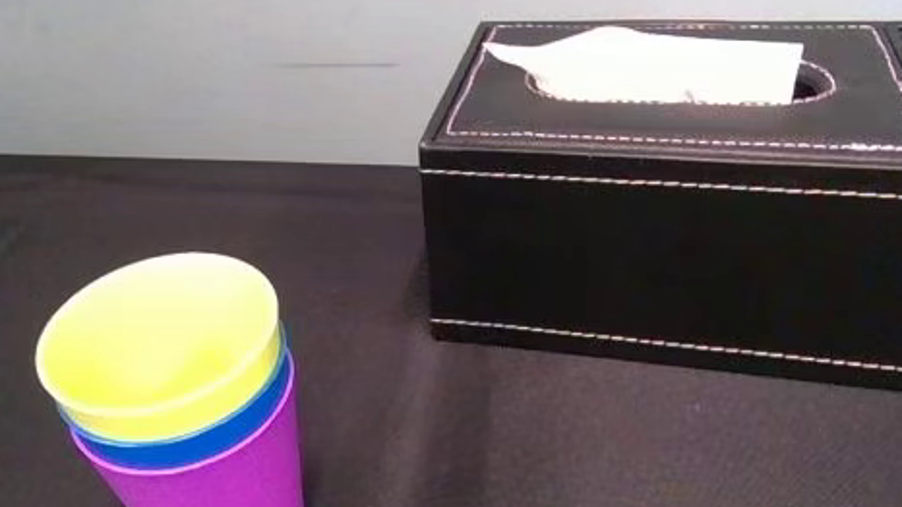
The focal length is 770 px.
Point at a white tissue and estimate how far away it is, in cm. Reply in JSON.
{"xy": [608, 62], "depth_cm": 29.8}
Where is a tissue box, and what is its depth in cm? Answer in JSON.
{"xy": [806, 237], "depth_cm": 25.7}
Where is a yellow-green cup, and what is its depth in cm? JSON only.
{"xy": [161, 347], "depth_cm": 23.2}
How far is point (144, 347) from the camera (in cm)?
22.9
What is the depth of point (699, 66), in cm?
28.4
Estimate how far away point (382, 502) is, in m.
0.28
